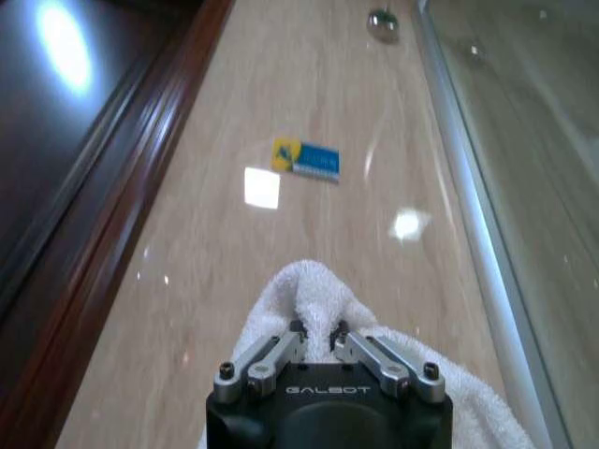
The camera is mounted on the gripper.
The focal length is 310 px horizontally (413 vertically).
Does the point at column 316, row 185 sit beyond the 0.4 m mark from the camera?
Answer:
yes
Can you measure the point at column 76, row 359 to the point at column 322, row 169? Tell me briefly.
Answer:
Around 0.373 m, point to point.
Estimate depth: the point at column 181, row 98. Tell me briefly.
Answer:
I'd estimate 0.510 m.
Tell me how far into the scene the point at column 322, row 169 sits, measured from the camera. Tell me briefly.
Answer:
0.508 m, roughly.
The point at column 116, row 399 — depth? Tell me briefly.
Answer:
About 0.304 m.
Find the depth of the point at column 340, row 150. Tell me briefly.
Answer:
Depth: 0.544 m.
